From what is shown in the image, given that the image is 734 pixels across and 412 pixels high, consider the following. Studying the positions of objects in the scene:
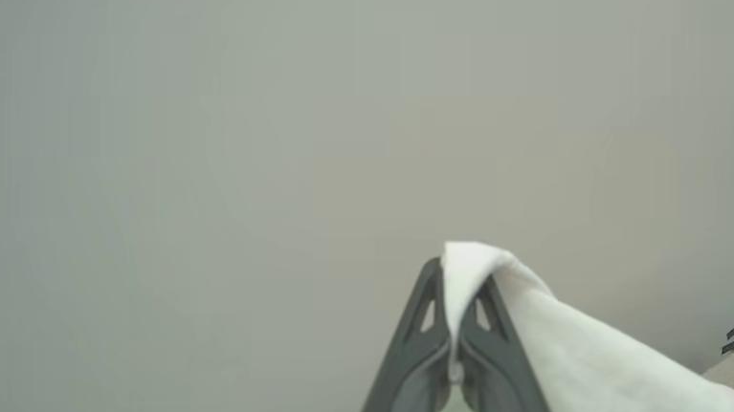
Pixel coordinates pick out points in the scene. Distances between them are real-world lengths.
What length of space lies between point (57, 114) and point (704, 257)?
2.619ft

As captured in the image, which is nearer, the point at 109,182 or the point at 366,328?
the point at 109,182

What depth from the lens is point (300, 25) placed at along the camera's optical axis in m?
0.42

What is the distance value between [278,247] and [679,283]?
58.5 cm

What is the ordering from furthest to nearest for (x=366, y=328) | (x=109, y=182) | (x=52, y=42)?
1. (x=366, y=328)
2. (x=109, y=182)
3. (x=52, y=42)

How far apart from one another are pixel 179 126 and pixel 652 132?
1.719 ft

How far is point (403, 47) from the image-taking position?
1.458ft

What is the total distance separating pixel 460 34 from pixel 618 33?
0.19 metres

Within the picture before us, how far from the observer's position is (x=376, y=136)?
46.3cm

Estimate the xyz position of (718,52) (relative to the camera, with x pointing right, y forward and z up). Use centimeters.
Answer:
(43.5, 53.4, 19.5)

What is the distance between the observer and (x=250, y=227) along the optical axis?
460 mm

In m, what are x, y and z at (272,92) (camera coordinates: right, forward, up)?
(-0.081, 0.429, 0.099)

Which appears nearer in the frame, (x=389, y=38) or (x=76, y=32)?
(x=76, y=32)

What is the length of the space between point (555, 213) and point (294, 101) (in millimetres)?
326

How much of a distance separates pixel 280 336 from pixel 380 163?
21.1cm

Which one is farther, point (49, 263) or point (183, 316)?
point (183, 316)

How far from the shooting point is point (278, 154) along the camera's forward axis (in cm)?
44.6

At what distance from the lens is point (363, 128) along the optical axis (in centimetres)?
45.8

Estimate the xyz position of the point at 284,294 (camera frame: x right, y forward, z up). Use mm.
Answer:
(-83, 490, -92)

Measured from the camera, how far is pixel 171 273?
0.46 metres

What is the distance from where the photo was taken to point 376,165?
1.548ft

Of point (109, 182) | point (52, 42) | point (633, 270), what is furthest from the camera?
point (633, 270)

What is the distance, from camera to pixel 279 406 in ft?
1.74
